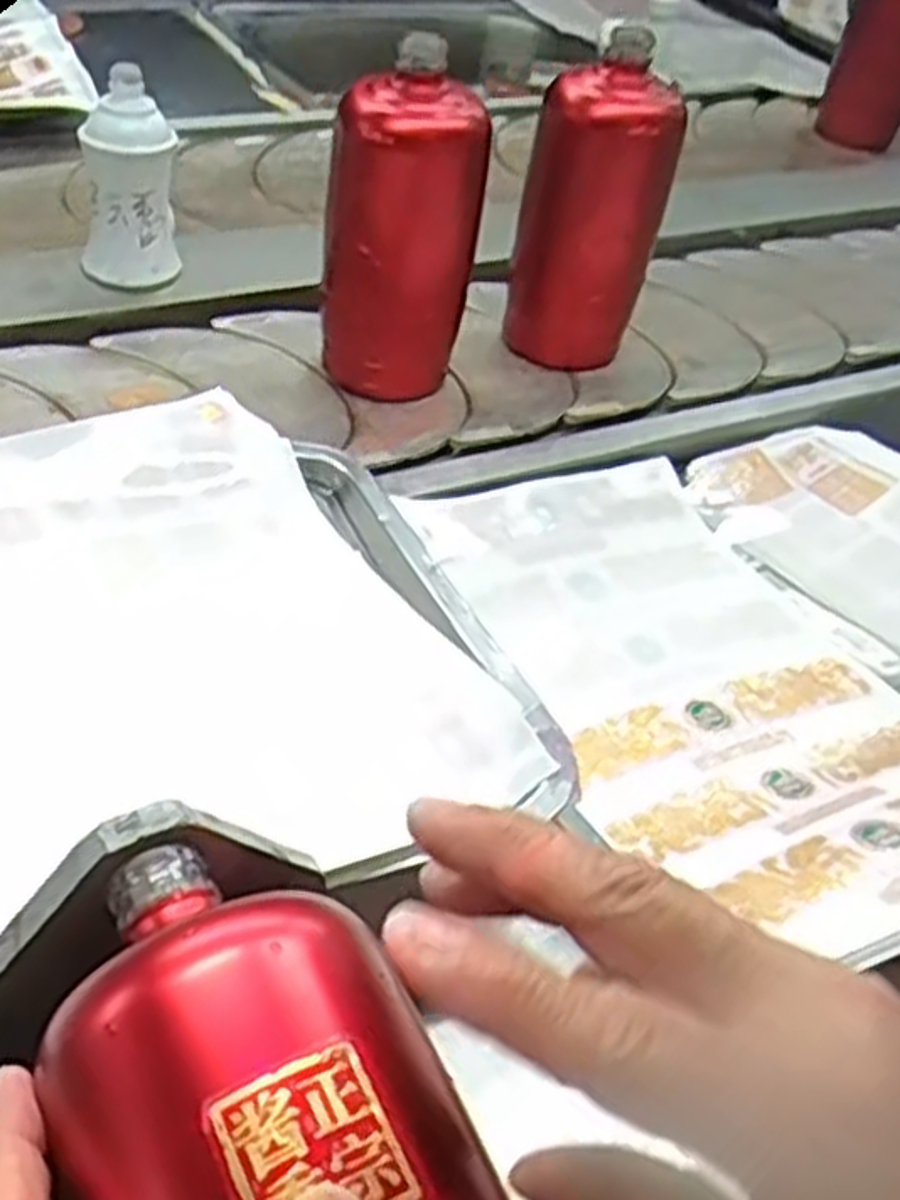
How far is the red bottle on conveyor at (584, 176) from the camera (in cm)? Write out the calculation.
Edges: (638, 24), (550, 369)
Real size ≈ 21.9 cm
Size in pixels = √((638 − 550)² + (369 − 24)²) = 356 px
Focal length ≈ 1160 px
Depth = focal length × real size ÷ size in pixels = 1160 × 21.9 ÷ 356 = 71.4 cm
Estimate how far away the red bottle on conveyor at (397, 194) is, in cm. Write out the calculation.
Edges: (422, 30), (380, 402)
Real size ≈ 21.0 cm
Size in pixels = √((422 − 380)² + (402 − 30)²) = 374 px
Depth = focal length × real size ÷ size in pixels = 1160 × 21.0 ÷ 374 = 65.1 cm
